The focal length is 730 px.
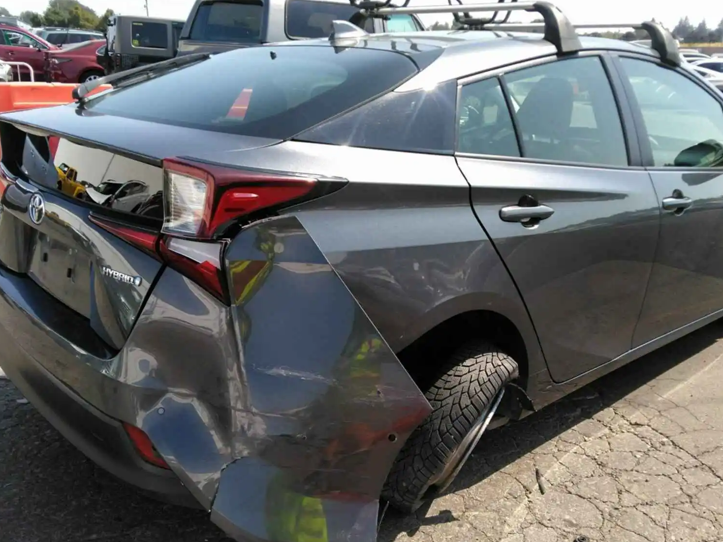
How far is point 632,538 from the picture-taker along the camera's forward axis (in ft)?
8.70

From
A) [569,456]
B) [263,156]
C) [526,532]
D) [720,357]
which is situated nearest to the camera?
[263,156]

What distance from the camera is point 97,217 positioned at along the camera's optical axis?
224 cm

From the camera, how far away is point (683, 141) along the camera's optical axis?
12.0 ft

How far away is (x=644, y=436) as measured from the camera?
3.36 m

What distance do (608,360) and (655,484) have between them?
58 cm

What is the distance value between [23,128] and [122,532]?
1489 millimetres

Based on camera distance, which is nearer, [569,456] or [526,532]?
[526,532]

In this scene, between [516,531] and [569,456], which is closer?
[516,531]

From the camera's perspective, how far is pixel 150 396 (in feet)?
6.72

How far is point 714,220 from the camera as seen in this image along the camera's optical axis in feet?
12.1

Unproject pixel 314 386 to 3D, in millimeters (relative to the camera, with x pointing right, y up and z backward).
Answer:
(-131, -320, -2027)

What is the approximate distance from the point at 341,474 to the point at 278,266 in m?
0.64

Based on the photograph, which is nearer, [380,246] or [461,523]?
[380,246]

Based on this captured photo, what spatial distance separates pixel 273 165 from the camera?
80.6 inches

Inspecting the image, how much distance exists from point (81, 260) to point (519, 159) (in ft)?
5.09

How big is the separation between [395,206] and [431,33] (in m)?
1.31

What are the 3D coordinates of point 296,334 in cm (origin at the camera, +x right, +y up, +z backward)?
(-18, -17, -200)

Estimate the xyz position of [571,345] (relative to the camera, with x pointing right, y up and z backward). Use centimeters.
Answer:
(87, -31, -300)

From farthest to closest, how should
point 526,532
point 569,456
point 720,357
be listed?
1. point 720,357
2. point 569,456
3. point 526,532

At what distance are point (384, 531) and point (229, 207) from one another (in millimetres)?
1387

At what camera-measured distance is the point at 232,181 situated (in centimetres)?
195

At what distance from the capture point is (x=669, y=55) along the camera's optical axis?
3652 mm
